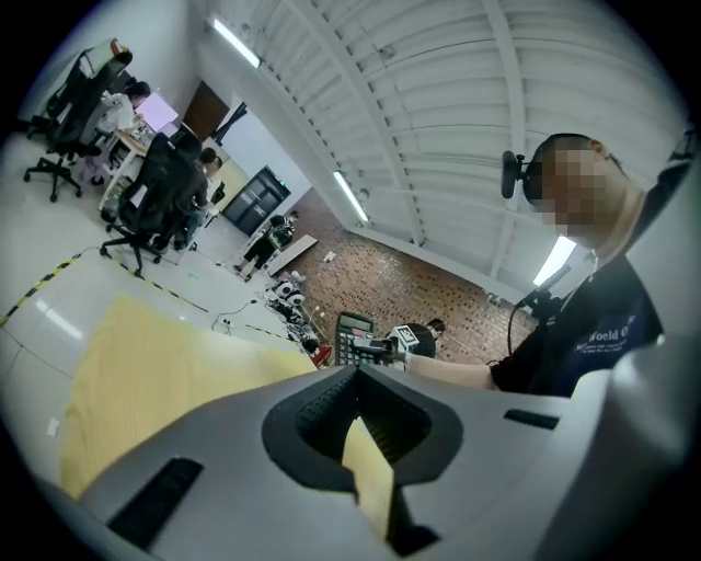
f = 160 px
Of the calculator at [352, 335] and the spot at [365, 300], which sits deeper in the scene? spot at [365, 300]
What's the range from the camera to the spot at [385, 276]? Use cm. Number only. 322.3
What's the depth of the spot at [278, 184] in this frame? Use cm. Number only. 686.1
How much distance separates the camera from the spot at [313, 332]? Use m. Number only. 3.210
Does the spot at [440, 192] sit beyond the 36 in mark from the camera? yes
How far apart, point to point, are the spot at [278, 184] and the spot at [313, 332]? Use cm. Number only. 731.8
